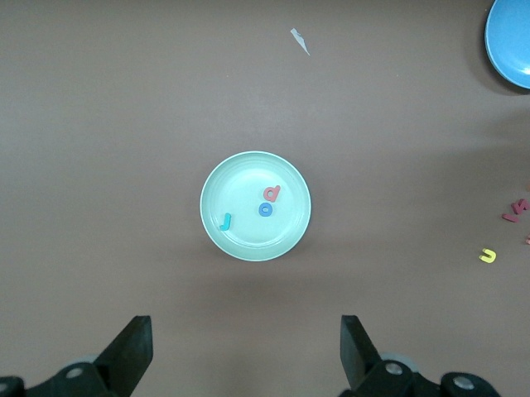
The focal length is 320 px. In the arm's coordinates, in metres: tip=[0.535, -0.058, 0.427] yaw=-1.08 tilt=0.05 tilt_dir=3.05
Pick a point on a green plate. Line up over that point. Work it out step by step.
Green plate: at (224, 177)
Where the gripper would land: (268, 205)
Error right in the picture ≈ -0.077 m
Error up in the picture ≈ 0.053 m
Picture right, in the arm's axes = (cos(yaw), sin(yaw)) = (cos(-1.08), sin(-1.08)) = (0.471, -0.882)
Picture up, in the arm's axes = (-sin(yaw), cos(yaw)) = (0.882, 0.471)
Move = error right * picture right + error up * picture up = -0.077 * (0.471, -0.882) + 0.053 * (0.882, 0.471) = (0.010, 0.093) m
Goal = tip + move = (0.535, -0.058) + (0.010, 0.093) = (0.545, 0.035) m
Distance to move = sqrt(0.010^2 + 0.093^2) = 0.094 m
Lined up already (within 0.02 m)? 0.094 >= 0.02, so no
